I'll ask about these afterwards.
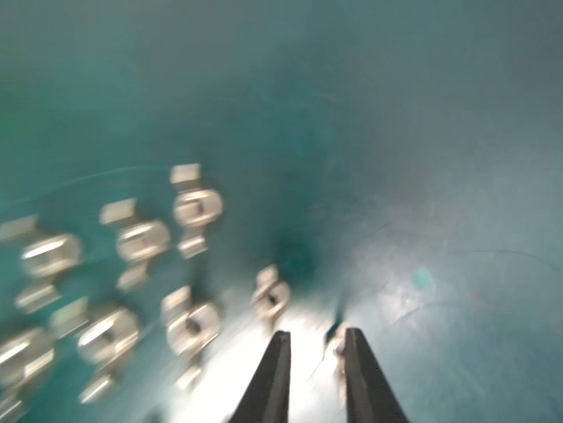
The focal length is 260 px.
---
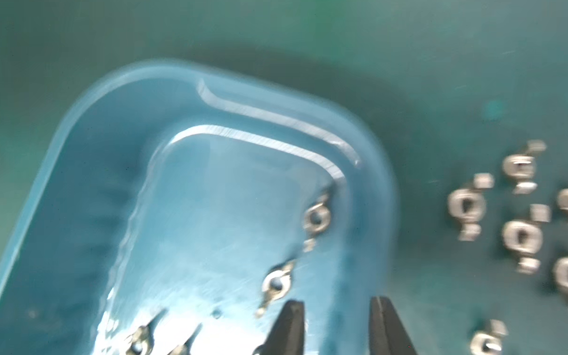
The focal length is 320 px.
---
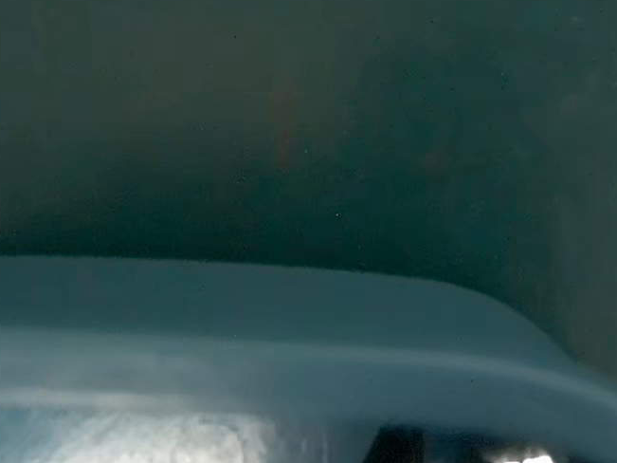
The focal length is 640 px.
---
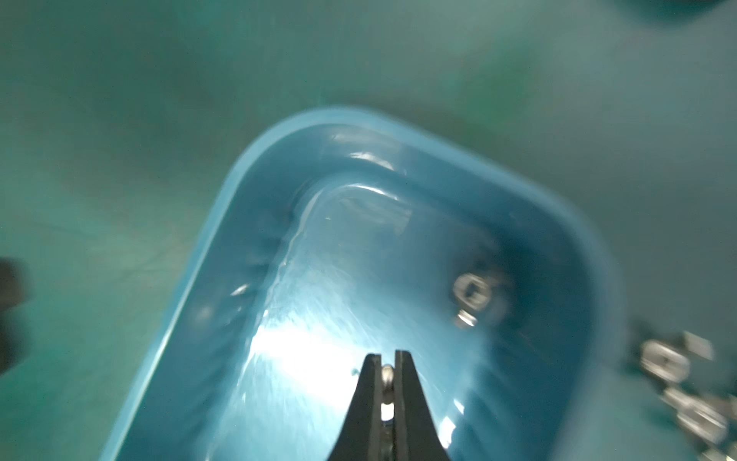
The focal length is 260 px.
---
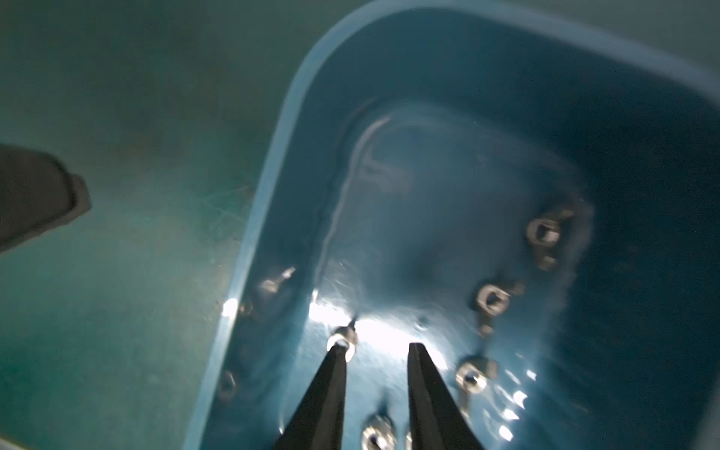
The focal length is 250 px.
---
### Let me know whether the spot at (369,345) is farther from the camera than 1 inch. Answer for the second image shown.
Yes.

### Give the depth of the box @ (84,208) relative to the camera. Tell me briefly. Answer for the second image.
It's 7.4 inches away.

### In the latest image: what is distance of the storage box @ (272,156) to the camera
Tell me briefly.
Depth: 3.5 inches.

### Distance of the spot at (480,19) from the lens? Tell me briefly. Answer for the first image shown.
Maybe 5.0 inches.

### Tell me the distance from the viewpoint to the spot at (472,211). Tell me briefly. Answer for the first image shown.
It's about 5.2 inches away.

